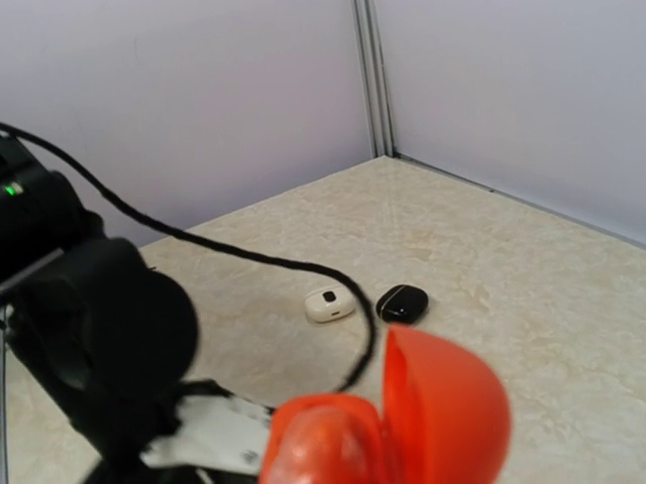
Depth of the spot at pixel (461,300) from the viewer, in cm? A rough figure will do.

Somewhere near 53 cm.

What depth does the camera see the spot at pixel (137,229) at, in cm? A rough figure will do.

Looks like 83 cm.

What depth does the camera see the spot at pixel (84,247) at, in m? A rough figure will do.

Its depth is about 0.23 m.

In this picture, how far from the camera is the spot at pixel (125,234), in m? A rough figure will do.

0.82 m or so.

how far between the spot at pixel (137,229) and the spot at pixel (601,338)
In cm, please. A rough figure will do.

Roughly 70 cm.

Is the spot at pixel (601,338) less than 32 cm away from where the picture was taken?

No

